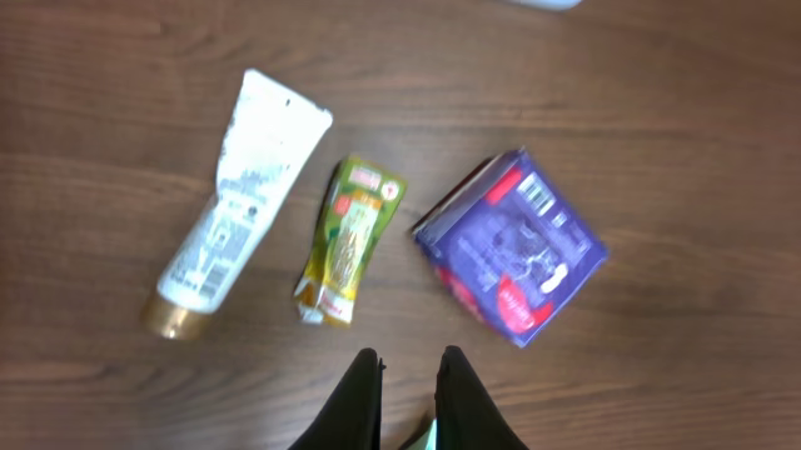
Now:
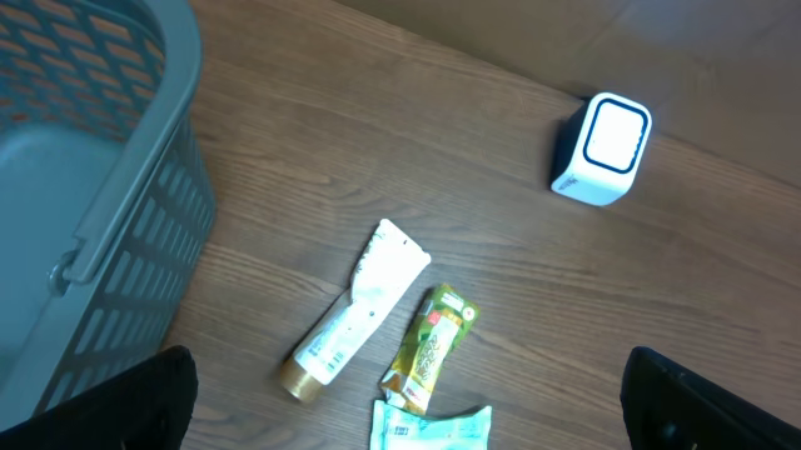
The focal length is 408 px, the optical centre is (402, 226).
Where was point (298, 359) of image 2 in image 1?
[161, 289]
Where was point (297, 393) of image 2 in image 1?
[171, 331]
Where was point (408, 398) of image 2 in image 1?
[326, 311]
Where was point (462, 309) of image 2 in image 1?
[379, 187]
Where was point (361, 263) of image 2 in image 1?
[224, 144]
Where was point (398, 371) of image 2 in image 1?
[311, 280]
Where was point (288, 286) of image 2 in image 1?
[138, 194]
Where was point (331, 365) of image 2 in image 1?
[207, 289]
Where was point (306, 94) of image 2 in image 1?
out of view
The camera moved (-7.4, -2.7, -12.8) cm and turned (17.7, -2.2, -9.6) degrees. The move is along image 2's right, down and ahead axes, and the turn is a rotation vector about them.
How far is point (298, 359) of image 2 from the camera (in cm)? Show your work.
Match in image 1: (161, 289)
Lens distortion: small
Without the rotation = (161, 289) rotated by (-17.7, 2.2, 9.6) degrees = (144, 381)
Disparity in x = 144 - 298 = -154 px
Pixels from centre = 144 - 402 = -258 px
Depth = (focal length * move right - pixels from centre * move ahead) / disparity = (408 * (-7.4) - (-258) * (-12.8)) / (-154) = (-3019.2 - 3302.4) / (-154) = -6321.6 / (-154) = 41.0 cm
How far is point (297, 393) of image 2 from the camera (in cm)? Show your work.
Match in image 1: (171, 331)
Lens distortion: small
Without the rotation = (171, 331) rotated by (-17.7, 2.2, 9.6) degrees = (138, 431)
Disparity in x = 138 - 297 = -159 px
Pixels from centre = 138 - 402 = -264 px
Depth = (focal length * move right - pixels from centre * move ahead) / disparity = (408 * (-7.4) - (-264) * (-12.8)) / (-159) = (-3019.2 - 3379.2) / (-159) = -6398.4 / (-159) = 40.2 cm
